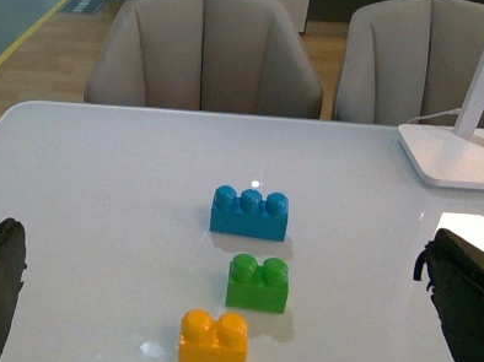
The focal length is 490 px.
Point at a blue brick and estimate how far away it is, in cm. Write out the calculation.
Location: (251, 216)
Edges: (211, 207), (287, 218)
Size in the image = sqrt((287 - 211)^2 + (218 - 207)^2) = 77 px
Real size ≈ 9.2 cm
Depth = focal length * real size / size in the image = 490 * 9.2 / 77 = 58.5 cm
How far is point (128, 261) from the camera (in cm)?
58.1
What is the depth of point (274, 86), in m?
0.975
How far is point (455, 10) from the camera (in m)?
0.980
